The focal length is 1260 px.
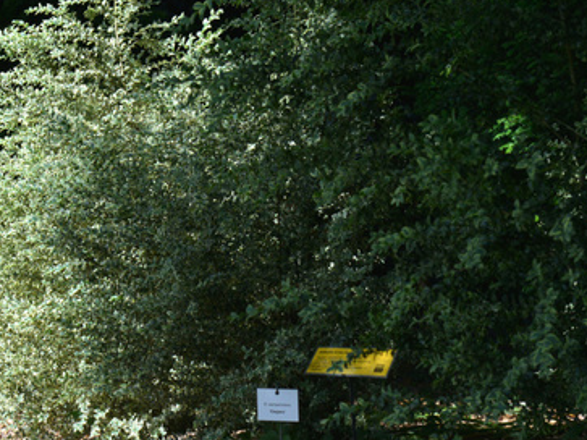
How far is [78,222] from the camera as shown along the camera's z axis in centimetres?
751

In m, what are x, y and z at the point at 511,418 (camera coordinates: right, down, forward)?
(1.25, 1.14, 7.49)

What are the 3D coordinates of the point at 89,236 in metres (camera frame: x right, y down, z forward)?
(-1.20, 0.10, 7.37)

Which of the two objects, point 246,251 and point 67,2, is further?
point 67,2

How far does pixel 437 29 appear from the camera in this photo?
238 inches

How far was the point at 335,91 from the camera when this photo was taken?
21.6 ft

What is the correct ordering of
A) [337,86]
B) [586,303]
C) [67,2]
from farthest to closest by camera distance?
[67,2], [337,86], [586,303]

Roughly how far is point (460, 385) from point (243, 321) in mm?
1369

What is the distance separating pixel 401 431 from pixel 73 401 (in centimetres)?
213

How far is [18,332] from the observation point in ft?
26.2

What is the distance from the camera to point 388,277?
6245mm

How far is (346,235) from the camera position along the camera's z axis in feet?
21.6

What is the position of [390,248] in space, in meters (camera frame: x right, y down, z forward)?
(0.45, 0.13, 6.03)

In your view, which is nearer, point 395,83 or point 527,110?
point 527,110

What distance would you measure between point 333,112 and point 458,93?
0.77 metres

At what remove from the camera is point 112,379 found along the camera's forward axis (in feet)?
23.9

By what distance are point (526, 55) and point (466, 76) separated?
36cm

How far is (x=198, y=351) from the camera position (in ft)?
23.9

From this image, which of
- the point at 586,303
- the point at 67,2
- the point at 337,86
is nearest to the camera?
the point at 586,303

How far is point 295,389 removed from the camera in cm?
672

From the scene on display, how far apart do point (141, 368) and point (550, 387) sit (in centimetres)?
243

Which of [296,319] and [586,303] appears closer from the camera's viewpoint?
[586,303]

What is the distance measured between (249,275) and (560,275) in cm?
206
